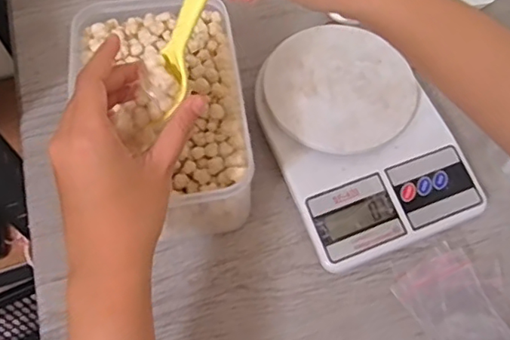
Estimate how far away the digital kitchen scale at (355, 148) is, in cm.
47.1
